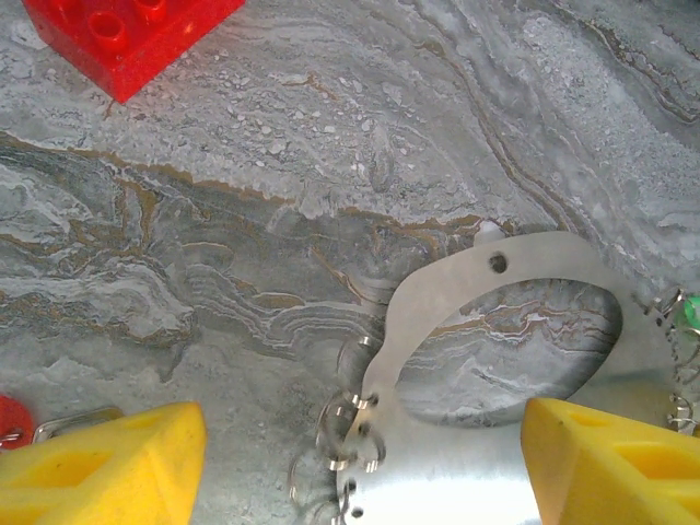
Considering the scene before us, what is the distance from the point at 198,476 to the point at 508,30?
0.23m

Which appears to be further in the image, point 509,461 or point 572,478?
point 509,461

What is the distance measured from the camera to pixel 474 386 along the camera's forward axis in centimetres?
16.7

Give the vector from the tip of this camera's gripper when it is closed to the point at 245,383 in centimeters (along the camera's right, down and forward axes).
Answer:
(-3.7, 0.4, 4.5)

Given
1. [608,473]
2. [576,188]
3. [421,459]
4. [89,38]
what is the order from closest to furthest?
[608,473] < [89,38] < [421,459] < [576,188]

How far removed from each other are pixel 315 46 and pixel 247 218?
0.08 meters

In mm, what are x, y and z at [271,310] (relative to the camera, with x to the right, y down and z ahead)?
(-28, 16, 145)

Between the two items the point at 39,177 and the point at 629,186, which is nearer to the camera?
the point at 39,177

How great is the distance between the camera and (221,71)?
15.4 cm

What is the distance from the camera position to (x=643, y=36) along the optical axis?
0.811 feet

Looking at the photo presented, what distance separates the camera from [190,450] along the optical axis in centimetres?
8.7

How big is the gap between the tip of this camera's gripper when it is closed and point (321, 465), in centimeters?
6.0

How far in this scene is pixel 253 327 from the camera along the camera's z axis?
0.466ft

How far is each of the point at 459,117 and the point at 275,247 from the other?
10.2cm

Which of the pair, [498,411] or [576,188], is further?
[576,188]

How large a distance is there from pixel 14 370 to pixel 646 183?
0.28 metres

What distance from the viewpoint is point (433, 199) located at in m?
0.18

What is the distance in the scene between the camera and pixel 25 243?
0.12 meters

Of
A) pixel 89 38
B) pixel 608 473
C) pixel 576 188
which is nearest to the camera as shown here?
pixel 608 473

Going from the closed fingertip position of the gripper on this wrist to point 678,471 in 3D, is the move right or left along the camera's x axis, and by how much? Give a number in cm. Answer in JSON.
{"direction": "right", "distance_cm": 5.1}

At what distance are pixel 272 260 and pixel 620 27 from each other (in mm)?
242

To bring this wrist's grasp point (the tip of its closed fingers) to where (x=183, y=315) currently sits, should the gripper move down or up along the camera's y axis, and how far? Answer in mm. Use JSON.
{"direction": "up", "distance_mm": 18}

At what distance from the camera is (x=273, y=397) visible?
0.14 metres

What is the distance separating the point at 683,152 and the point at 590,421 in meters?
0.23

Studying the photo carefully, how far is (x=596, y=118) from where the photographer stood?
220 mm

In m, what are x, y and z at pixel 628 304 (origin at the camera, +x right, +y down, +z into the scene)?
(0.131, 0.020, 0.204)

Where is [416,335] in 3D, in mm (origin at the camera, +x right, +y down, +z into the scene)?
(23, 27, 162)
